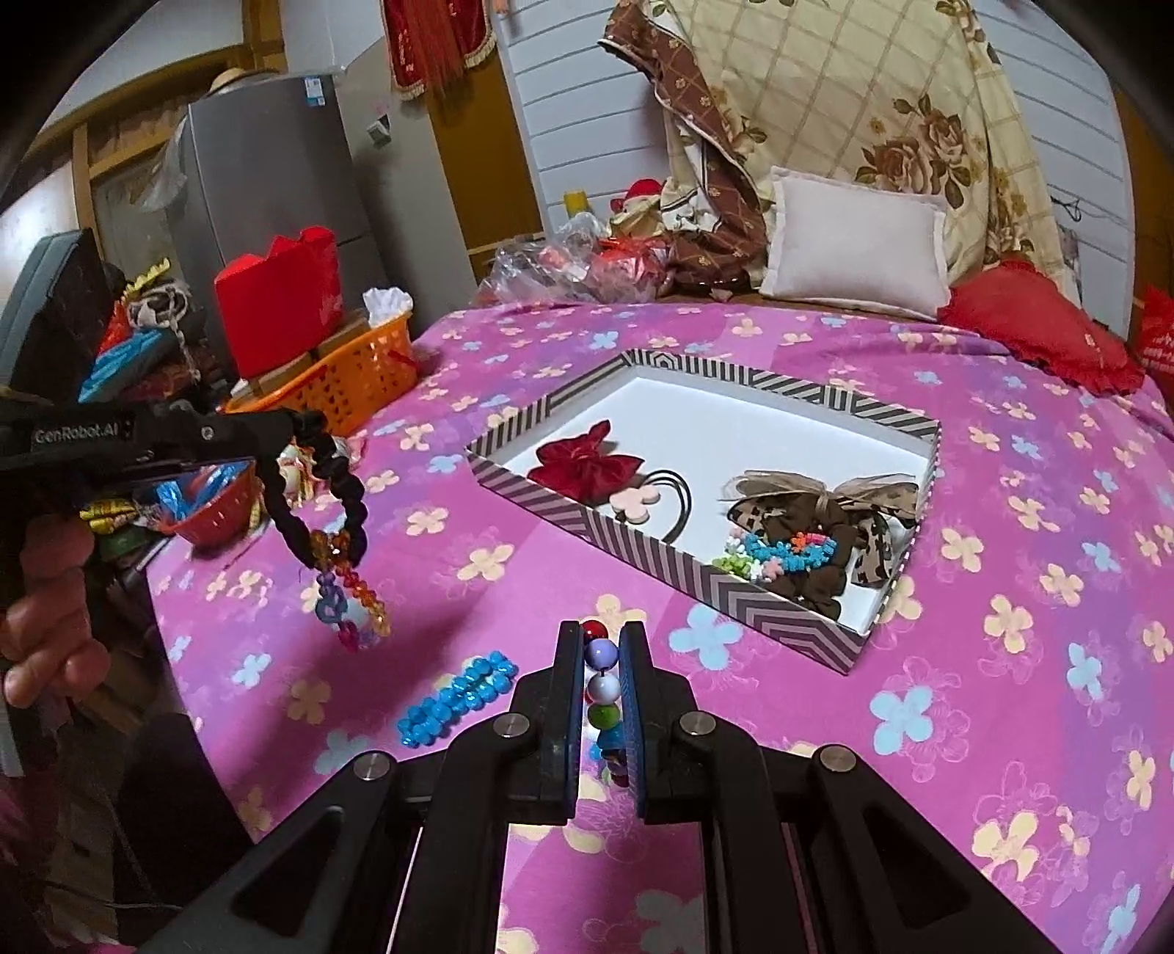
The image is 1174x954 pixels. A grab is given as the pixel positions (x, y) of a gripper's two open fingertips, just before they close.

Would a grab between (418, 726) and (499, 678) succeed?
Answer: No

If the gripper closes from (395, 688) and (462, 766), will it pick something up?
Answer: Yes

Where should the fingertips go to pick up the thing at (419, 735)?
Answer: [[437, 673], [484, 736]]

